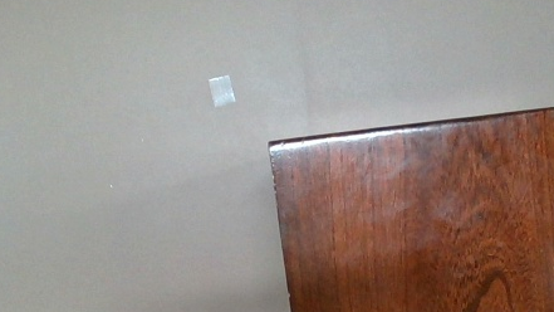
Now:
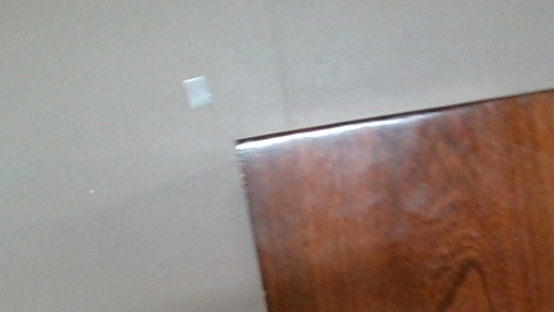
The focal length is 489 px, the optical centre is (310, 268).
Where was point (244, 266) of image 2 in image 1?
[260, 266]
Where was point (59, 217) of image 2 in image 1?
[78, 210]
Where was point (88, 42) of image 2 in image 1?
[115, 37]
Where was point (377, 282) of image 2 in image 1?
[402, 288]
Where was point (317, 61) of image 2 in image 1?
[342, 65]
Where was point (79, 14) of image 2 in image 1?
[107, 9]
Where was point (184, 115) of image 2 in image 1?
[207, 113]
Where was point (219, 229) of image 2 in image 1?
[237, 229]
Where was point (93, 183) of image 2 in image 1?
[113, 178]
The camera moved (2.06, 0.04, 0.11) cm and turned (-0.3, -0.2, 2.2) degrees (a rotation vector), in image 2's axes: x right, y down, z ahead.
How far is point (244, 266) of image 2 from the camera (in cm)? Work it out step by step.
Same point in image 1: (260, 266)
Lens distortion: small
With the camera's turn undone = (260, 266) rotated by (0.3, 0.2, -2.2) degrees = (262, 265)
Disparity in x = 262 - 244 = 18 px
Pixels from centre = 262 - 310 = -48 px
Depth = (focal length * move right - pixels from centre * move ahead) / disparity = (489 * 2.06 - (-48) * 0.11) / 18 = (1007.34 - (-5.28)) / 18 = 1012.62 / 18 = 56.3 cm
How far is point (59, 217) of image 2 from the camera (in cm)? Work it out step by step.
Same point in image 1: (78, 210)
Lens distortion: small
With the camera's turn undone = (78, 210) rotated by (0.3, 0.2, -2.2) degrees = (78, 216)
Disparity in x = 78 - 59 = 19 px
Pixels from centre = 78 - 310 = -232 px
Depth = (focal length * move right - pixels from centre * move ahead) / disparity = (489 * 2.06 - (-232) * 0.11) / 19 = (1007.34 - (-25.52)) / 19 = 1032.86 / 19 = 54.4 cm
